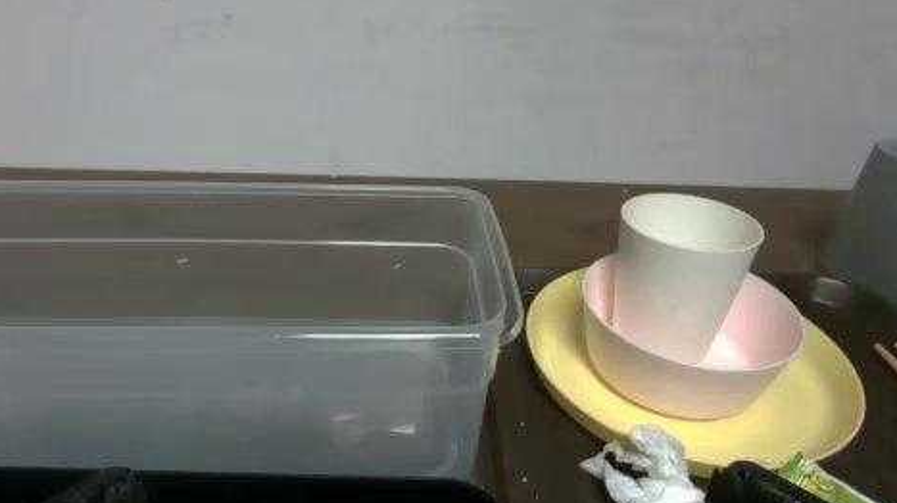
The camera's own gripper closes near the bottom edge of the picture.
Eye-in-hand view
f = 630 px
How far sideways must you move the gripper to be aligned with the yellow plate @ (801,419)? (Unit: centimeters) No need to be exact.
That's 20 cm to the right.

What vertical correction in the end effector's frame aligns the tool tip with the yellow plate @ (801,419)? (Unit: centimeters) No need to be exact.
Go 14 cm down.

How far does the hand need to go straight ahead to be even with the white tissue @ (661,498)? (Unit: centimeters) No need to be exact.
13 cm forward.

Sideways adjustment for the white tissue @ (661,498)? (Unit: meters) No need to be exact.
0.10 m to the right, roughly.

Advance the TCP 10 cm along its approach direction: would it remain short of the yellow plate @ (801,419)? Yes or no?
yes

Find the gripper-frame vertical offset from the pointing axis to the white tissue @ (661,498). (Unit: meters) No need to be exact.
It's 0.13 m down in the gripper's frame.

